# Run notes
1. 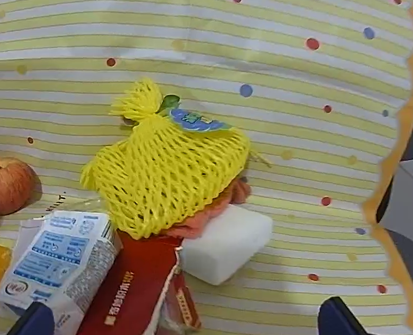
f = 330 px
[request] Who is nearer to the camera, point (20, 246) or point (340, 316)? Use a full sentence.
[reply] Looking at point (20, 246) and point (340, 316), what sits nearer the lens is point (340, 316).
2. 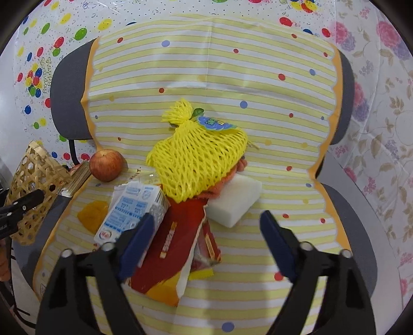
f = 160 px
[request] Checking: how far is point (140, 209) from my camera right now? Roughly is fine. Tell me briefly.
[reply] The camera sees point (140, 209) at a depth of 187 mm.
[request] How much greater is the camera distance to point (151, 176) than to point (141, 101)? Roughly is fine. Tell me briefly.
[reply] Relative to point (141, 101), point (151, 176) is further back by 74 mm.
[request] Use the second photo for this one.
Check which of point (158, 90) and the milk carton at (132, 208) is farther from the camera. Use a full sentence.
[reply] Measured from the camera, the farther of point (158, 90) and the milk carton at (132, 208) is point (158, 90).
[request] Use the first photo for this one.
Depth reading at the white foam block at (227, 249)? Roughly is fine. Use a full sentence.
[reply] The white foam block at (227, 249) sits 293 mm from the camera.
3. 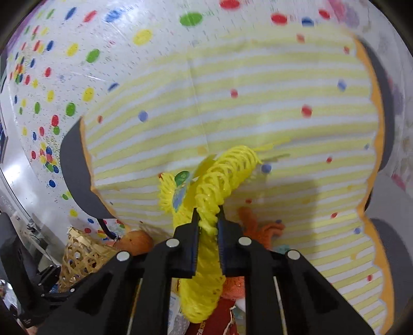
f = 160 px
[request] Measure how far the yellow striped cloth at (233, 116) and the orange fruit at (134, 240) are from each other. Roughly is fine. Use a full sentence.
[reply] The direct distance between the yellow striped cloth at (233, 116) and the orange fruit at (134, 240) works out to 316 mm.
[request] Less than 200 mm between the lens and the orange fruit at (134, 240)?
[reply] No
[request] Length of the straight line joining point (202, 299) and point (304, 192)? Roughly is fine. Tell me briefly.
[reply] From point (202, 299) to point (304, 192) it is 208 mm.
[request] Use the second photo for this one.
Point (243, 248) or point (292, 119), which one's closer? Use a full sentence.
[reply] Measured from the camera, the closer of point (292, 119) and point (243, 248) is point (243, 248).
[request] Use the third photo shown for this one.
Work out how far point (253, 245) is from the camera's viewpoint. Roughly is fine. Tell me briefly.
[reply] Point (253, 245) has a depth from the camera of 70 mm.
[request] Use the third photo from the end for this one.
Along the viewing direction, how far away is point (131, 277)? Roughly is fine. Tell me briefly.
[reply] The depth of point (131, 277) is 253 mm.
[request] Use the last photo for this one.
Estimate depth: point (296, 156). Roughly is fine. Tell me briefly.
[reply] The depth of point (296, 156) is 192 mm.
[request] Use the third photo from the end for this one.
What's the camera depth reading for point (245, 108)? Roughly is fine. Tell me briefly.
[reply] Along the camera's viewing axis, point (245, 108) is 373 mm out.
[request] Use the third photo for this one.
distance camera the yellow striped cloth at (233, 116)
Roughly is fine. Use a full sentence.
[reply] The distance between the lens and the yellow striped cloth at (233, 116) is 192 mm.
